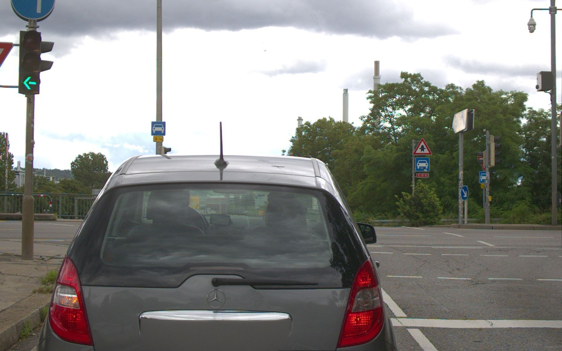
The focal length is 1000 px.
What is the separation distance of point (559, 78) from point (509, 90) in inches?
1305

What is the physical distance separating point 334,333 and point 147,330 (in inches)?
32.4

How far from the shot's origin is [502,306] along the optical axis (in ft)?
36.9

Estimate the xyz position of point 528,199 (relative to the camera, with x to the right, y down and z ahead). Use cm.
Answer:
(1261, 139, 5071)

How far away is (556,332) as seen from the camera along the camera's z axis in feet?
30.8

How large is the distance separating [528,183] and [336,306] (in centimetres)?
4867

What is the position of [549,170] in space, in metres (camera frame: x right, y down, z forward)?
(13.95, -0.10, 51.73)

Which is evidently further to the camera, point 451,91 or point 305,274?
point 451,91

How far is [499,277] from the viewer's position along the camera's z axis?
14.5m

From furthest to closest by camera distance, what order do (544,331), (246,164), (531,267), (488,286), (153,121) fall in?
1. (153,121)
2. (531,267)
3. (488,286)
4. (544,331)
5. (246,164)

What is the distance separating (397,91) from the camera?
73976 millimetres

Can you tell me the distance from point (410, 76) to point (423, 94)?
112 inches

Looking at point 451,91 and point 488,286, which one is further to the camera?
point 451,91

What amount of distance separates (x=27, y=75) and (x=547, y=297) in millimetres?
7293

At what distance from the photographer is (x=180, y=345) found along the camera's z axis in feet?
14.7

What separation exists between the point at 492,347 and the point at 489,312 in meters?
2.16

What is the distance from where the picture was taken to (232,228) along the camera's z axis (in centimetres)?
675

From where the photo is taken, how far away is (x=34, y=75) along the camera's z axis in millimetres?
13445

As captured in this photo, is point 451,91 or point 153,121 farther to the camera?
point 451,91

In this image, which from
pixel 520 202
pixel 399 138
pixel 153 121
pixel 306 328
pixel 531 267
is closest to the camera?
pixel 306 328

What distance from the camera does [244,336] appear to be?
4.43m

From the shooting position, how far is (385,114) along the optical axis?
7404cm

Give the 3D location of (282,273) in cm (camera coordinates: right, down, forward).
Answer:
(1, 45, 447)
